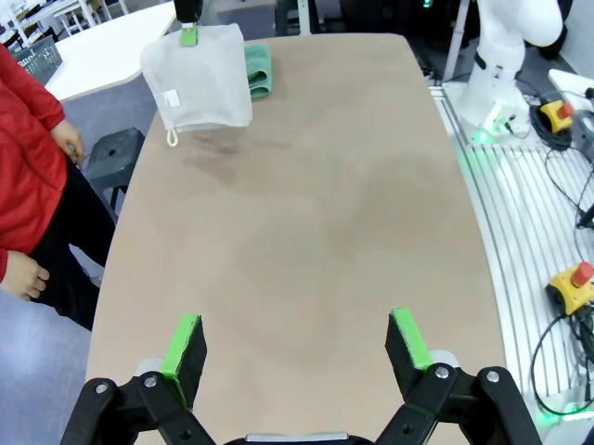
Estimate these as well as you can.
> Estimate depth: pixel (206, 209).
20.9 in.
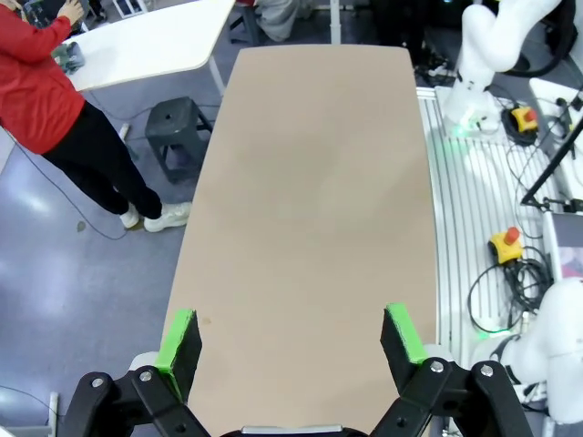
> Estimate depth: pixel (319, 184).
31.7 in.
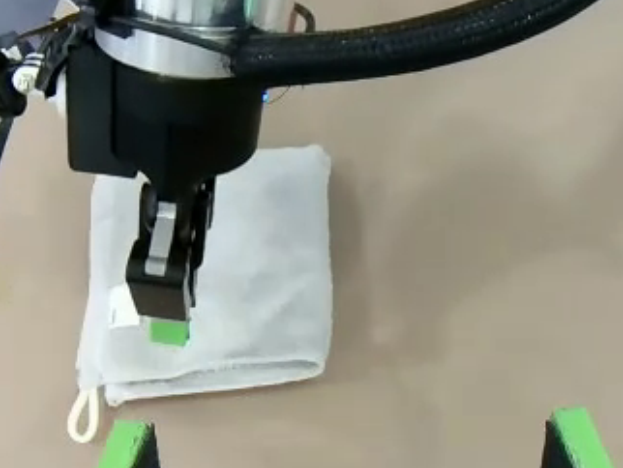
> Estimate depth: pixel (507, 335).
17.5 in.
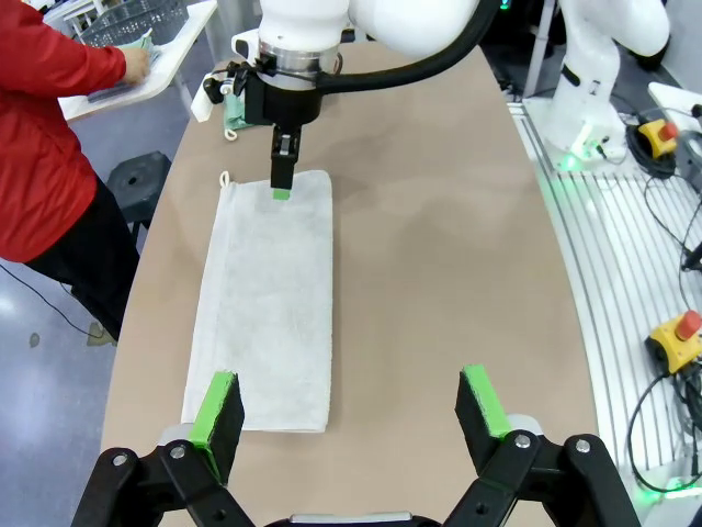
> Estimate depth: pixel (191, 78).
91.5 in.
